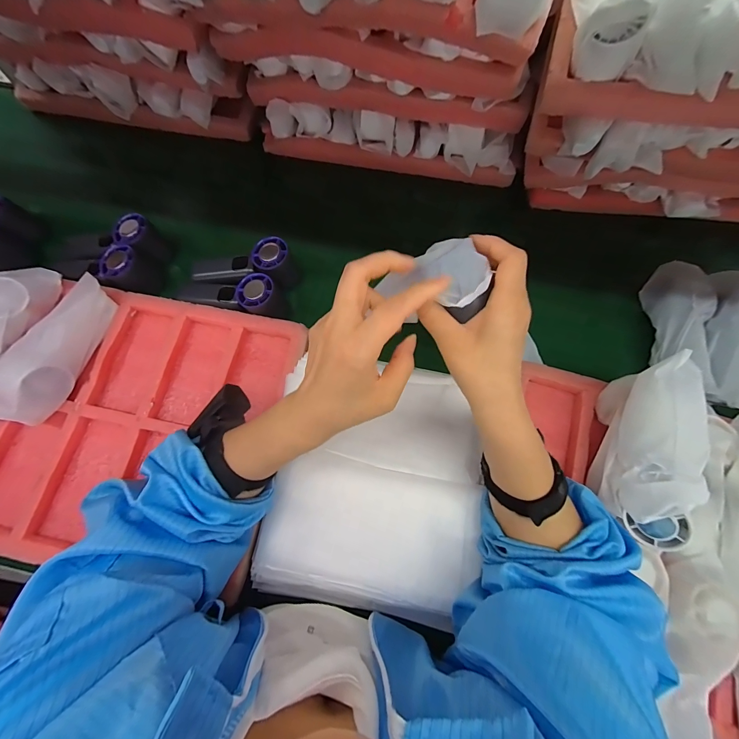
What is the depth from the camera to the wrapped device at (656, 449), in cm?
33.1
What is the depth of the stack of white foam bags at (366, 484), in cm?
39.0
